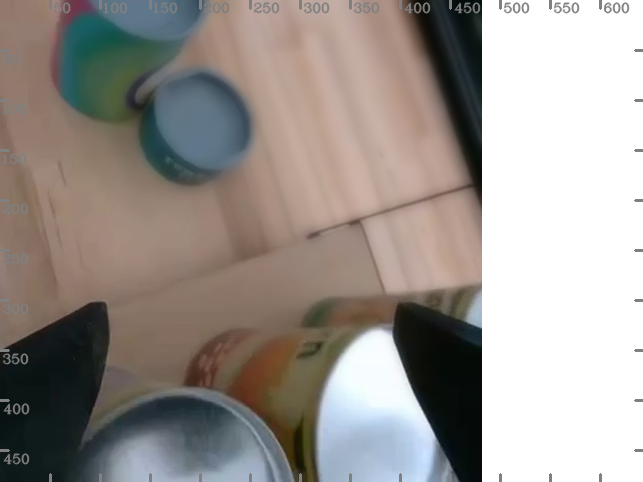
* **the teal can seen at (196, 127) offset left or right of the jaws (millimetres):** left: 24
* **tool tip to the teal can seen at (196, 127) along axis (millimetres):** 170
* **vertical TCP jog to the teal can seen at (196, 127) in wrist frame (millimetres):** up: 30
